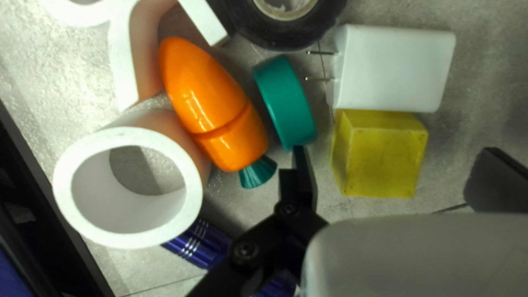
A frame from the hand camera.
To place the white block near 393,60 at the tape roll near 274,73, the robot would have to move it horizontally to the left in the image.
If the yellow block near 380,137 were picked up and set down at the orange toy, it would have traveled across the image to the left.
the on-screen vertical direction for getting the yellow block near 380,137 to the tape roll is up
